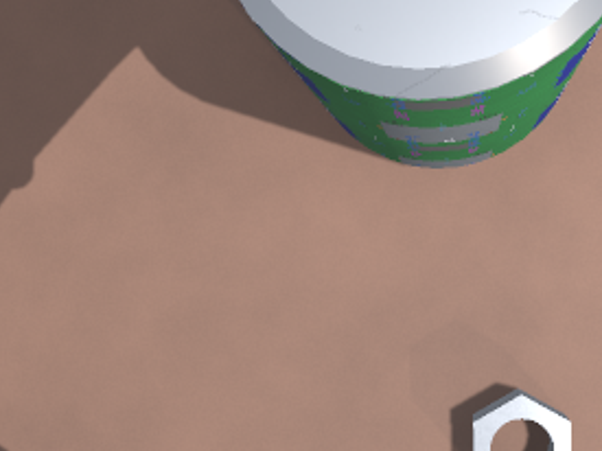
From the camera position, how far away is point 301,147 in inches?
10.23

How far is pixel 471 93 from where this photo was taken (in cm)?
14.7

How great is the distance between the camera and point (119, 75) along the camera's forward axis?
0.270 m

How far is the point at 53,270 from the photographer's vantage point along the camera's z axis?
271 mm

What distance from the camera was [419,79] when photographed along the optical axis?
14.6 cm
